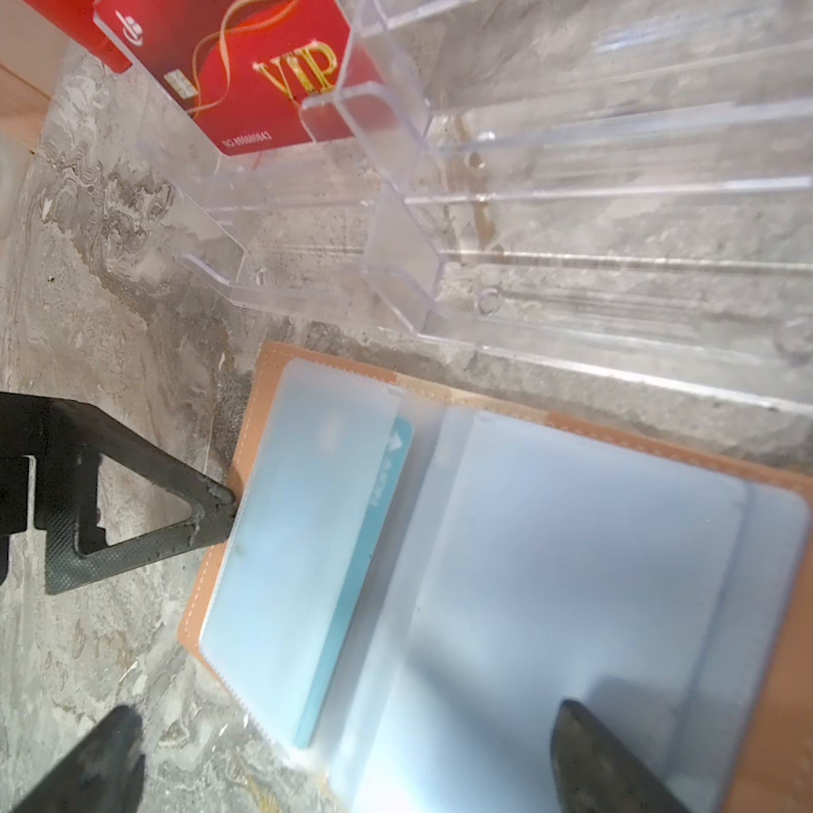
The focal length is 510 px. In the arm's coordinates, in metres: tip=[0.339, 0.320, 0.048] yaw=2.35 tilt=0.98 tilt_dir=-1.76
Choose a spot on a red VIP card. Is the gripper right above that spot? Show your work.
Red VIP card: pixel (240, 56)
Where the gripper would land: (428, 714)
Gap right in the picture ≈ -0.023 m
Gap up in the picture ≈ 0.155 m
Picture right, in the arm's axes = (cos(yaw), sin(yaw)) = (cos(2.35), sin(2.35)) = (-0.703, 0.711)
Picture up, in the arm's axes = (-sin(yaw), cos(yaw)) = (-0.711, -0.703)
Move = gap right · picture right + gap up · picture up = -0.023 · (-0.703, 0.711) + 0.155 · (-0.711, -0.703) = (-0.094, -0.125) m
New position = tip + move = (0.339, 0.320) + (-0.094, -0.125) = (0.245, 0.195) m
Length of the move = √((-0.094)² + (-0.125)²) = 0.156 m
Lined up (within 0.02 m)? 0.156 ≥ 0.02, so no
